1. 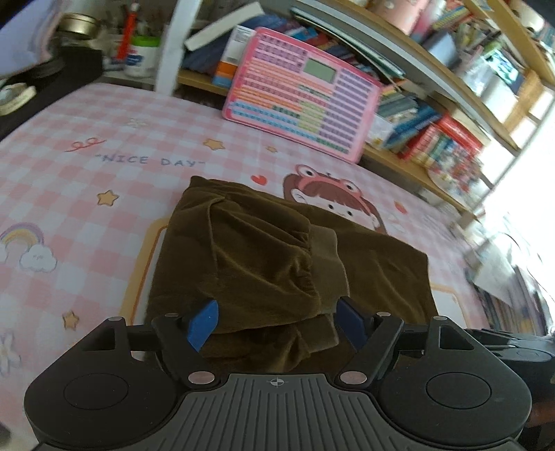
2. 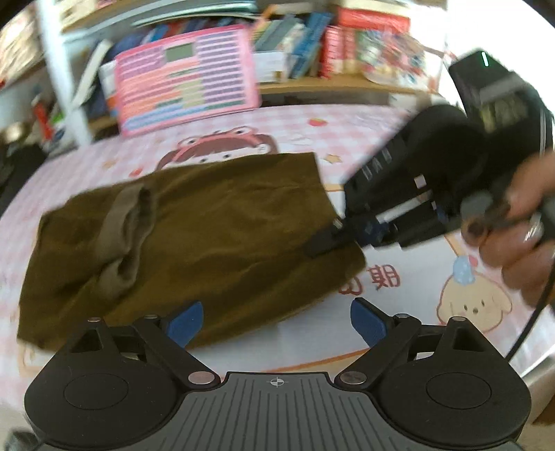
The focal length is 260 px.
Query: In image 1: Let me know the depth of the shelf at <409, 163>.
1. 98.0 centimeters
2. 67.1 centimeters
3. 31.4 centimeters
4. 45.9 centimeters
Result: 2
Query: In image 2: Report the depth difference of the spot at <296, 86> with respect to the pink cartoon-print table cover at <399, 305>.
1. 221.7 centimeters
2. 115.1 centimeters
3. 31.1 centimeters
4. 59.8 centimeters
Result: 3
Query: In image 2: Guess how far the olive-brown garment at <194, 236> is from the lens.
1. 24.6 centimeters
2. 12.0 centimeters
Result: 1
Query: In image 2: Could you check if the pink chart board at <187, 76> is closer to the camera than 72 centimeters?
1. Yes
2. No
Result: 1
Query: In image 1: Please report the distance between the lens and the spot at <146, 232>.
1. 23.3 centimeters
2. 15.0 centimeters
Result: 1
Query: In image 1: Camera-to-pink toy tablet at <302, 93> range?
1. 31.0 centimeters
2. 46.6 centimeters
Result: 2
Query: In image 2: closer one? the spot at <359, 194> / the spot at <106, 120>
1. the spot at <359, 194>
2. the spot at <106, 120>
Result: 1
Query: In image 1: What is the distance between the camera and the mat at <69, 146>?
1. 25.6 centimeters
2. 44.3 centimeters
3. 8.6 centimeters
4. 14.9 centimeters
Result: 1
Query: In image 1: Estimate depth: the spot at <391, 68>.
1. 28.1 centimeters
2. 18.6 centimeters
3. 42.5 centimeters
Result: 3
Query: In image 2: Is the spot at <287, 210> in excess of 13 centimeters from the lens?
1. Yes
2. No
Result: 1
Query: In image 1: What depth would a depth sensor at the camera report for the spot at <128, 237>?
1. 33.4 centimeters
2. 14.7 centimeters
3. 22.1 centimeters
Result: 3
